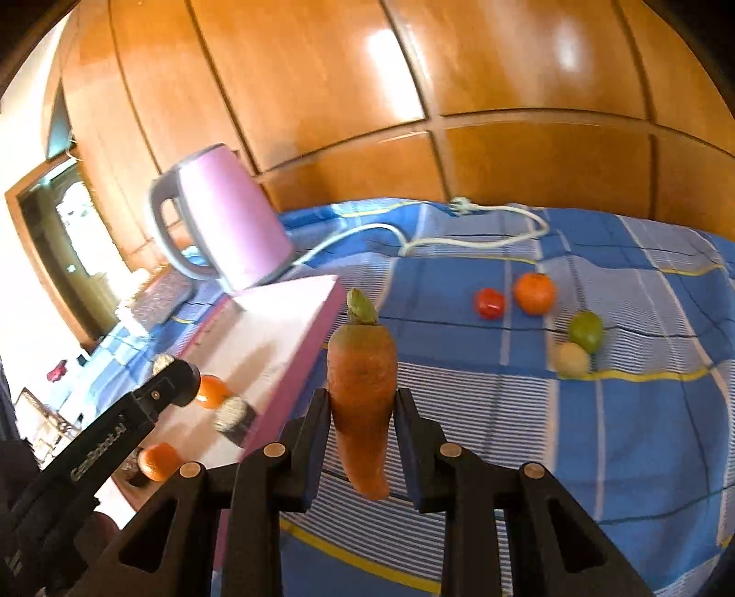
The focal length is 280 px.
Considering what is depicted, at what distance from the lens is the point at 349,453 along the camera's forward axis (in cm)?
11.2

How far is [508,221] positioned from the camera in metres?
0.330

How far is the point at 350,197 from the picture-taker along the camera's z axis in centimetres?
49.9

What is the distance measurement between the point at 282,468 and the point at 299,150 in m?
0.548

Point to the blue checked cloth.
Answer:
(597, 436)

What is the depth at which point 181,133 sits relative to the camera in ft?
1.634

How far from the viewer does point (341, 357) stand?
116mm

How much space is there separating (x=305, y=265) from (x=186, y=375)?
313 millimetres

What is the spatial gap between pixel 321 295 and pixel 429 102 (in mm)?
347

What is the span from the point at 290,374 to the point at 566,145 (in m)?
0.481

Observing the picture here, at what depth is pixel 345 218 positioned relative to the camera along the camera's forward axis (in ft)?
1.655

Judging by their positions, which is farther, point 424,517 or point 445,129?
point 445,129

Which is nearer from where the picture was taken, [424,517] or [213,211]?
[424,517]

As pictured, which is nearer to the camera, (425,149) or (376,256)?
(376,256)

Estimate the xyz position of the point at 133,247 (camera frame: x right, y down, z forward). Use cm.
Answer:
(-107.7, -34.8, 98.3)

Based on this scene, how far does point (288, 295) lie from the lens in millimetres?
339

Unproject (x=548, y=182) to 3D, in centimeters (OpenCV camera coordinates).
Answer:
(29.4, -21.9, 33.4)

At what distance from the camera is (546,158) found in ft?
1.018

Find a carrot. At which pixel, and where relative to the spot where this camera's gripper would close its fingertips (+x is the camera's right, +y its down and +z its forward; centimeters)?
[362, 390], offset (-0.1, -0.9, -1.9)
